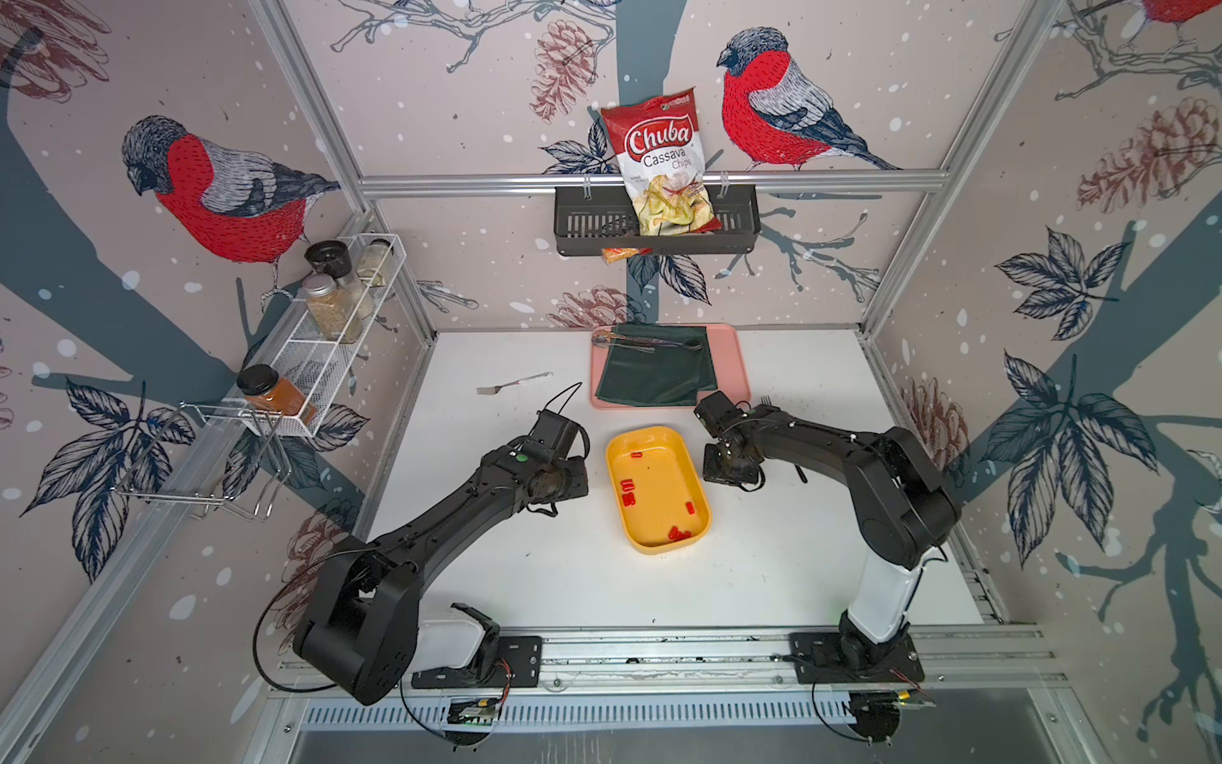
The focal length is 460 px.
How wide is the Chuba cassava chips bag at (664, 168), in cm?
16.0
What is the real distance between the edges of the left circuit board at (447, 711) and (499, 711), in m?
0.09
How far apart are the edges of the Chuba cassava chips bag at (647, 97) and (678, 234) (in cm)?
24.7
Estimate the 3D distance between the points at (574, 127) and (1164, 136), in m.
0.86
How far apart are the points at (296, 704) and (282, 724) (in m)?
0.03
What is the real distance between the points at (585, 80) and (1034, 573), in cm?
115.3
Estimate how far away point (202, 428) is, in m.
0.62
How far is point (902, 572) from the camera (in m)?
0.52
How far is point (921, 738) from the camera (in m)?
0.69
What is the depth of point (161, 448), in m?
0.58
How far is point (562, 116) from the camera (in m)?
0.88
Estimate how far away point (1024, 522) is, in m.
0.80
